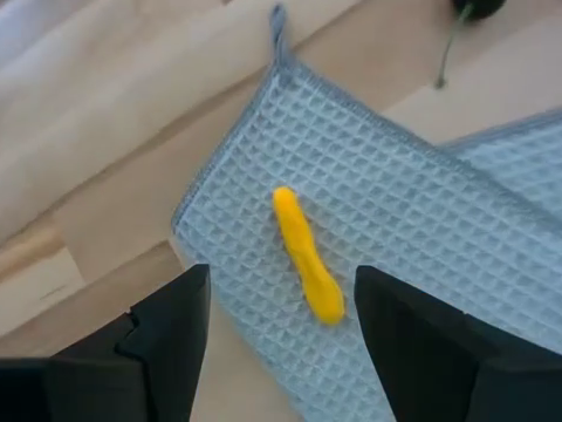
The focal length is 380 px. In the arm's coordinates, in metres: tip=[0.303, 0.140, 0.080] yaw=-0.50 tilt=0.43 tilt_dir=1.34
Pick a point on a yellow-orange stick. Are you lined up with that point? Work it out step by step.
Yellow-orange stick: pixel (307, 254)
Where the gripper would land: (290, 259)
Gap right in the picture ~ 0.008 m
Gap up in the picture ~ 0.003 m
Picture right, in the arm's axes = (cos(yaw), sin(yaw)) = (cos(-0.50), sin(-0.50)) = (0.878, -0.479)
Picture up, in the arm's axes = (-sin(yaw), cos(yaw)) = (0.479, 0.878)
Move = gap right * picture right + gap up * picture up = 0.008 * (0.878, -0.479) + 0.003 * (0.479, 0.878) = (0.008, -0.001) m
Goal = tip + move = (0.303, 0.140) + (0.008, -0.001) = (0.311, 0.139) m
Length of the move = sqrt(0.008**2 + (-0.001)**2) = 0.008 m
Lined up (within 0.02 m)? 0.008 < 0.02, so yes
